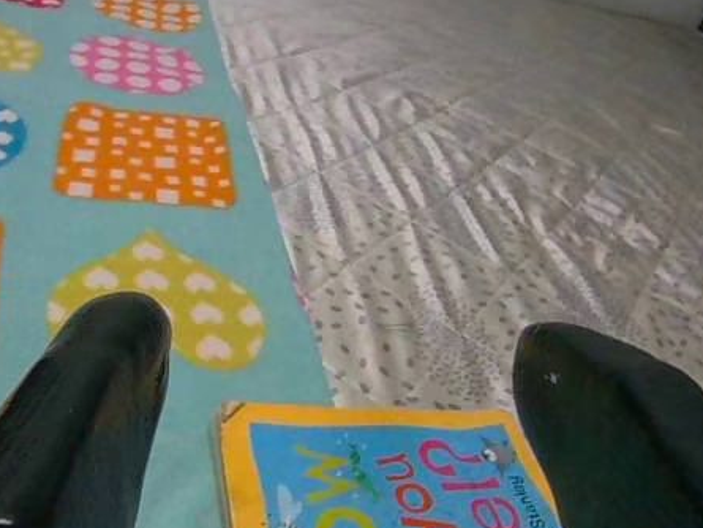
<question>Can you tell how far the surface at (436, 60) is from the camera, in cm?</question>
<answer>92.2 cm</answer>
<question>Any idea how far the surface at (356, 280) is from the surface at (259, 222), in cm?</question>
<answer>8.5 cm</answer>
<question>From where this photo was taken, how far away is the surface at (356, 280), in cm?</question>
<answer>46.7 cm</answer>
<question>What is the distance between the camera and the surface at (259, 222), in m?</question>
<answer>0.481 m</answer>
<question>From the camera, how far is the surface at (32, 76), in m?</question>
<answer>0.555 m</answer>
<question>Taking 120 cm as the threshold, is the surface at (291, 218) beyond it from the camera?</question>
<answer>no</answer>
